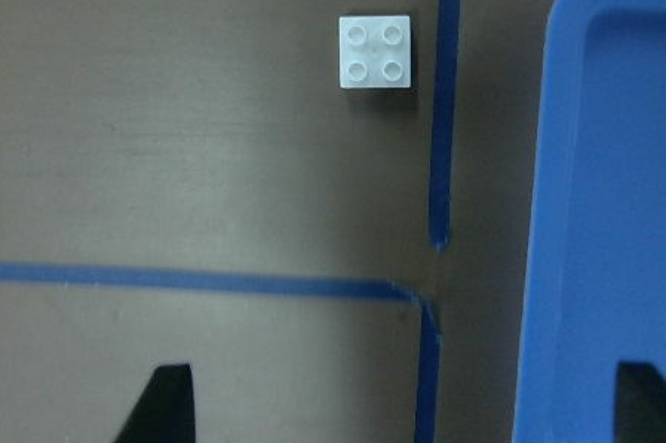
- Planning a pinch grasp on the white block located at (374, 40): how wide is it?
- 3 cm
